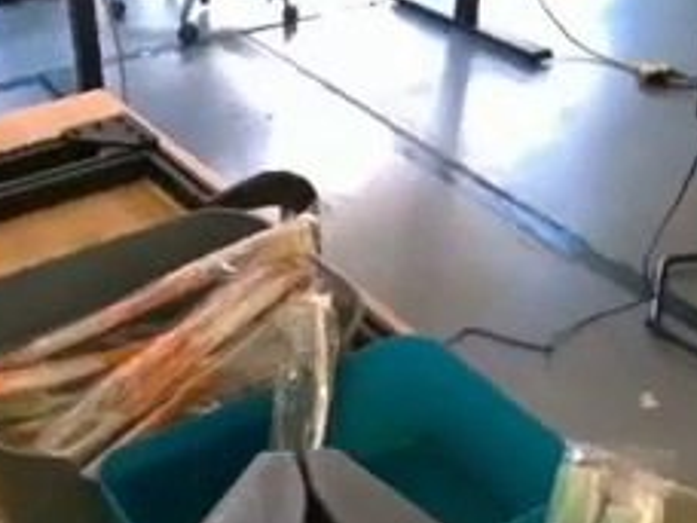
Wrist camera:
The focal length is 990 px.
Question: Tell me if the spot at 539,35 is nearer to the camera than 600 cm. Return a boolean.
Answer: True

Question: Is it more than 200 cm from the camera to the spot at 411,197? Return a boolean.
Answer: True

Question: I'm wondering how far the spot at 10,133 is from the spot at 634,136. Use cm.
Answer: Roughly 223.8 cm.

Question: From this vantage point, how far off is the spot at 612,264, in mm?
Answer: Roughly 2255 mm.

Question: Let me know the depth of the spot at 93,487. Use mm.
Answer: Roughly 417 mm.

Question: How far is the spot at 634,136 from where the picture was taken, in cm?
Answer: Roughly 278.0 cm.

